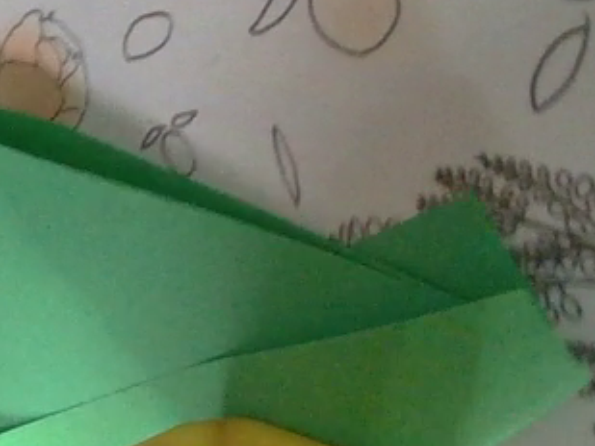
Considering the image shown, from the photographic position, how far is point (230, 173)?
8.4 cm

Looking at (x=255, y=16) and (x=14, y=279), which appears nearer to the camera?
(x=255, y=16)

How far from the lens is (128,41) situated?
3.33 inches

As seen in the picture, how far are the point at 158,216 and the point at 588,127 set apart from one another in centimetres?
4.8

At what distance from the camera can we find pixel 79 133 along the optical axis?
0.093 m

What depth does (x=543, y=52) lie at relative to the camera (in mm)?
63

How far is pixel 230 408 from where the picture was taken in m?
0.092

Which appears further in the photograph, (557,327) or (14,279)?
(14,279)

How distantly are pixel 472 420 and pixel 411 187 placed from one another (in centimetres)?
2.4

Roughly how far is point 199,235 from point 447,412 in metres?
0.032

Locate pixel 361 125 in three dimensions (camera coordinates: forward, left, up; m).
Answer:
(0.074, -0.006, 0.010)

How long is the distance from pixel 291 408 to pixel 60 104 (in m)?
0.047

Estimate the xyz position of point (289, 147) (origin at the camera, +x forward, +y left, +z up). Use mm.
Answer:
(79, 1, 8)

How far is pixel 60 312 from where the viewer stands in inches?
4.01

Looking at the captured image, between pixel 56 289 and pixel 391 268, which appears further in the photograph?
pixel 56 289

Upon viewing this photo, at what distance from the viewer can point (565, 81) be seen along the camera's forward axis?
0.207 ft

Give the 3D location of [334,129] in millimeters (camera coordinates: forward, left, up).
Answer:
(75, -4, 9)

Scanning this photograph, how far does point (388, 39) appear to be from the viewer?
69 millimetres

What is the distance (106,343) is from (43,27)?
0.042 m

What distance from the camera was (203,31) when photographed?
7.9cm
